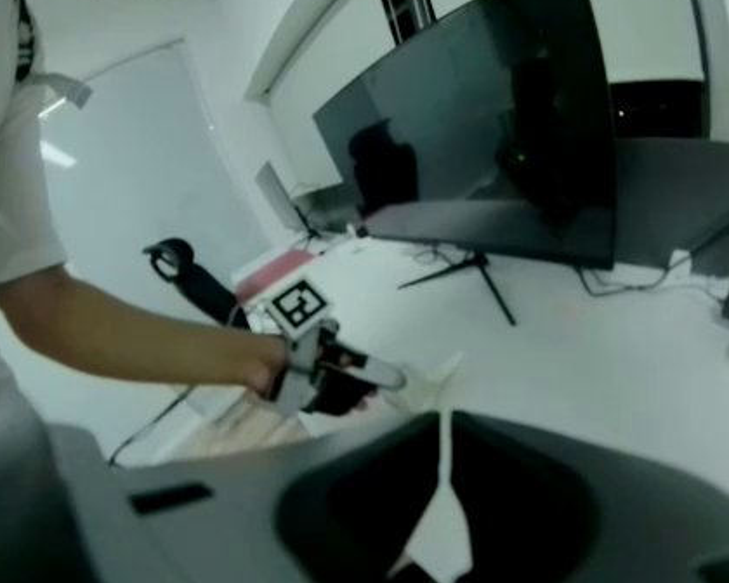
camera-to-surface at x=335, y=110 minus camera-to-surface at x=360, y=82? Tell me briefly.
It's 4.1 in deeper.

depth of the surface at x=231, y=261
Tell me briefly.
Somewhere near 72.5 in.

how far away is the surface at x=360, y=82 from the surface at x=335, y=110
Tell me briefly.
~4.6 in

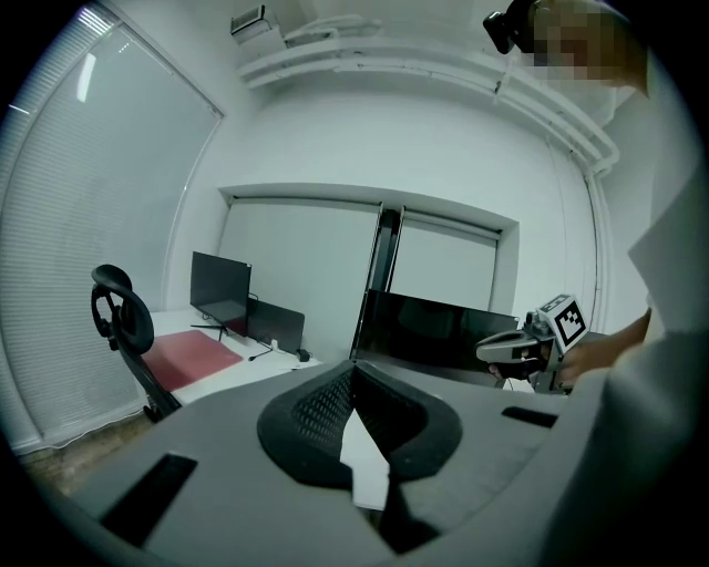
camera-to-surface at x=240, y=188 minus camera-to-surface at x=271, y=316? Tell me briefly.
It's 8.0 in deeper.

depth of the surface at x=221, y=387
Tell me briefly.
Somewhere near 17.9 in.

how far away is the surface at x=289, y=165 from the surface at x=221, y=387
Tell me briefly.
~50.9 in

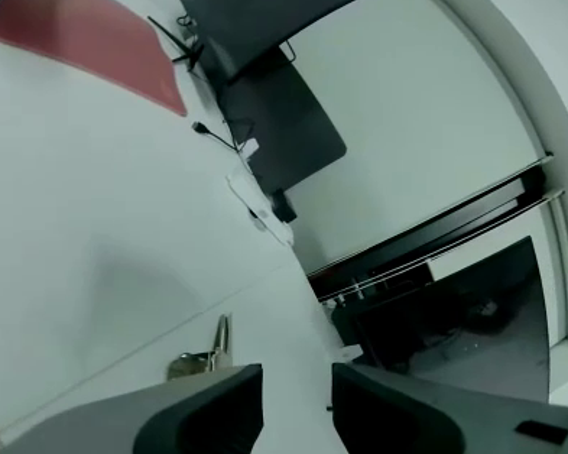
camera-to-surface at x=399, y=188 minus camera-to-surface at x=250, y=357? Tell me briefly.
It's 16.1 in deeper.

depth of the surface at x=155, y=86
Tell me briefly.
Somewhere near 14.7 in.

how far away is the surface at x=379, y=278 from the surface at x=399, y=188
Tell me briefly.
~12.9 in

